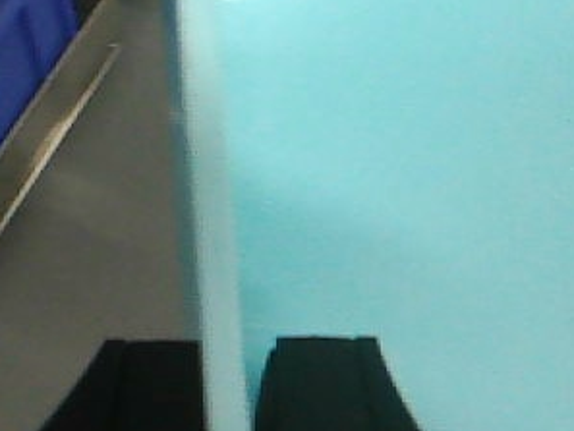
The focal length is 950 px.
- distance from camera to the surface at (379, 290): 0.202 meters
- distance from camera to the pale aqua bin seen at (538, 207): 0.214 meters
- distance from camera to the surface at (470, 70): 0.225 meters
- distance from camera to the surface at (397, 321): 0.199 meters
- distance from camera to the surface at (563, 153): 0.217 meters
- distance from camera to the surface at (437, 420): 0.192 meters
